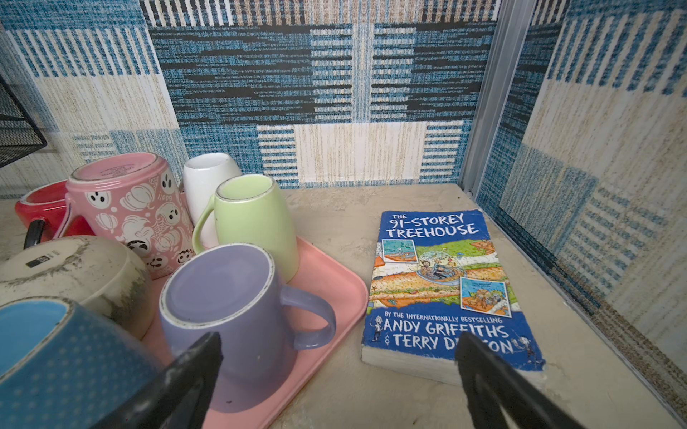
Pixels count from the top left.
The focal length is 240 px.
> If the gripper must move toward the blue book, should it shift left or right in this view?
right
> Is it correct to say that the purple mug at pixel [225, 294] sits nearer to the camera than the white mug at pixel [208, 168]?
yes
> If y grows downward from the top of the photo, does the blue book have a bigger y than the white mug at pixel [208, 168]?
yes
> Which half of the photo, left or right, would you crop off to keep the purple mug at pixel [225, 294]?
right
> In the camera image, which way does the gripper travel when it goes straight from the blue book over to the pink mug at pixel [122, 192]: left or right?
left
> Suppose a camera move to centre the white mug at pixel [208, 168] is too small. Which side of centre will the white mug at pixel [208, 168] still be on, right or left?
left
